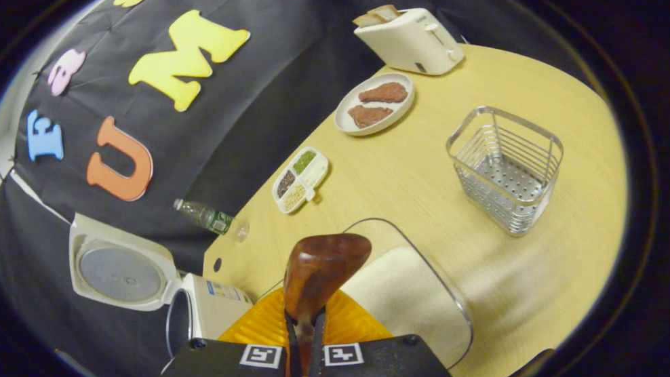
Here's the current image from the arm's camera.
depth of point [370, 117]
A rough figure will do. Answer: Point [370, 117] sits about 44 centimeters away.
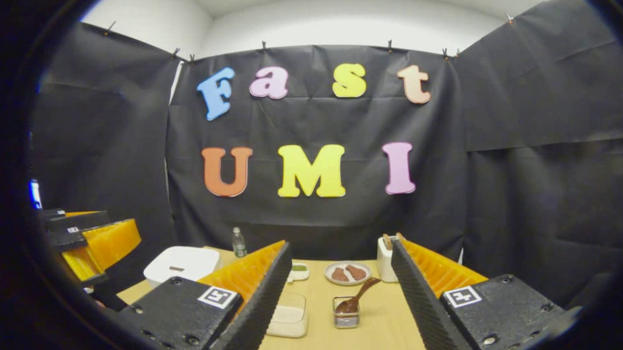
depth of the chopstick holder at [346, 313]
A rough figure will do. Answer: The chopstick holder at [346, 313] sits about 49 centimeters away.
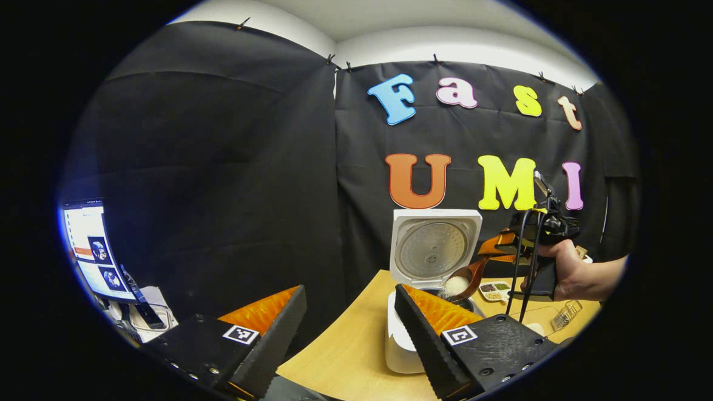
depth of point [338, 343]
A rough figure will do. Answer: Point [338, 343] sits about 35 centimeters away.
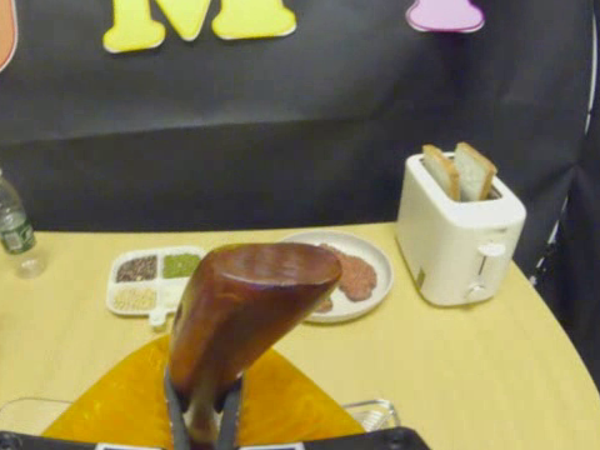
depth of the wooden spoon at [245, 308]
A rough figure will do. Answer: The wooden spoon at [245, 308] sits about 8 centimeters away.
